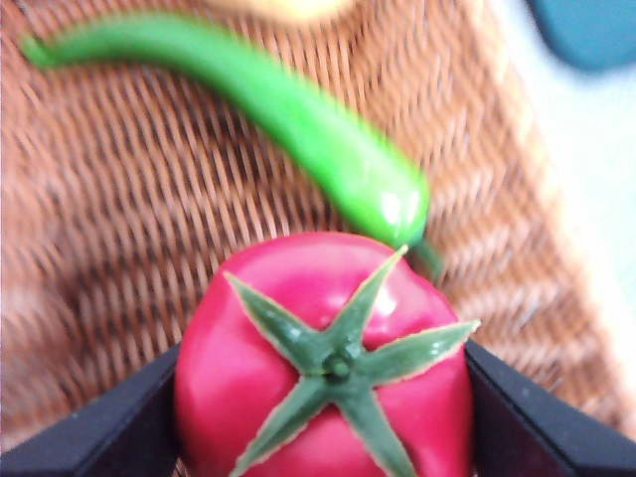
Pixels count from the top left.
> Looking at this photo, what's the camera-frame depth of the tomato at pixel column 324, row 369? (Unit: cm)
9.5 cm, roughly.
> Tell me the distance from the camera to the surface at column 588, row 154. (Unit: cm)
The depth is 21.4 cm.
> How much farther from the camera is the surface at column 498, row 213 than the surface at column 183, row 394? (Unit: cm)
About 5.1 cm further away.
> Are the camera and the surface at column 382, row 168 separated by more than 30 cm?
No.
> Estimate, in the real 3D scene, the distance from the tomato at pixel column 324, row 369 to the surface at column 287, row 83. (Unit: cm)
My estimate is 10.4 cm.
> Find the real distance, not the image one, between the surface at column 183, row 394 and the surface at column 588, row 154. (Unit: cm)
About 20.6 cm apart.
